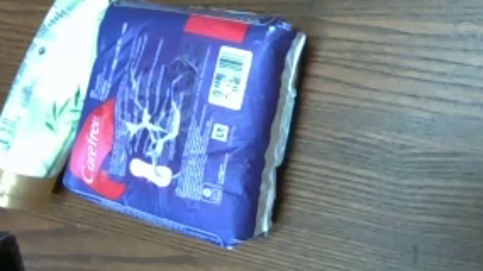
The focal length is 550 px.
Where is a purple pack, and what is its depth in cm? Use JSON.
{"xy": [177, 158], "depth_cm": 30.7}
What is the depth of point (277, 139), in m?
0.32
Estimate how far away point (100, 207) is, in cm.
39.7
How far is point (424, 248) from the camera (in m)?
0.31
